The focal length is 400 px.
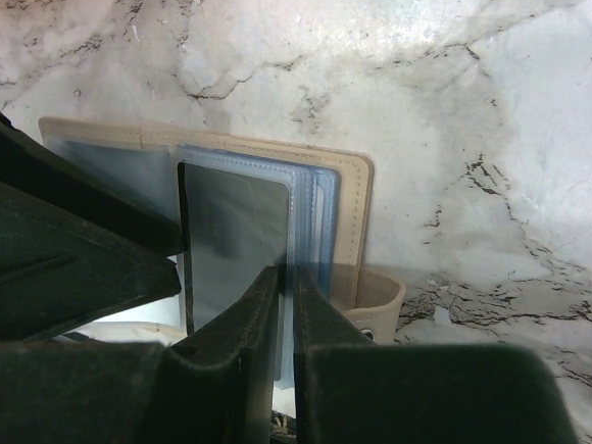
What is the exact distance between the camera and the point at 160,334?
0.22m

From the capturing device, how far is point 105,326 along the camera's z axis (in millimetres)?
244

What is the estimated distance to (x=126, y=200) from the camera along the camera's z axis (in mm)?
165

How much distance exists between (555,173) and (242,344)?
0.10 m

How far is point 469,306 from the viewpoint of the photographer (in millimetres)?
133

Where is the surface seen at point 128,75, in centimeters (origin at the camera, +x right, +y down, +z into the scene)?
(-7.3, -6.4, 17.6)

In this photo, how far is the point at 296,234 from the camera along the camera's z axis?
143 mm

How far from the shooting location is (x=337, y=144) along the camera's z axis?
0.455 feet

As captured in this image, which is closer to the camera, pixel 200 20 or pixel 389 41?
pixel 389 41

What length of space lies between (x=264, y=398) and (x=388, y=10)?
11.2 cm

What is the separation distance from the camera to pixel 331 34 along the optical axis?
0.13 meters

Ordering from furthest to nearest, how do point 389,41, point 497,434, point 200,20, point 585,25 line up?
point 200,20, point 389,41, point 585,25, point 497,434

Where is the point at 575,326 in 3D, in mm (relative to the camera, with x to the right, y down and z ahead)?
(85, 32, 119)

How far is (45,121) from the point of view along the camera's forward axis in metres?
0.21

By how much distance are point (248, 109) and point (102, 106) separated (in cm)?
8.3

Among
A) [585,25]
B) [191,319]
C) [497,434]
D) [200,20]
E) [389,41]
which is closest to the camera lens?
[497,434]

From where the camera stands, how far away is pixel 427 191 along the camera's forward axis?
12.9cm

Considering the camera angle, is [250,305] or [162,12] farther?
[162,12]

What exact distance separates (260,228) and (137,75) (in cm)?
8.9

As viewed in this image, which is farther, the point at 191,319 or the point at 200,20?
the point at 191,319

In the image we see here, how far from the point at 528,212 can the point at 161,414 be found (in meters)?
0.12

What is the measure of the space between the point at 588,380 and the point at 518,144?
77 millimetres

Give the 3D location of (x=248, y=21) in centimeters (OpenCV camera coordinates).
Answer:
(-1.7, -7.1, 14.1)
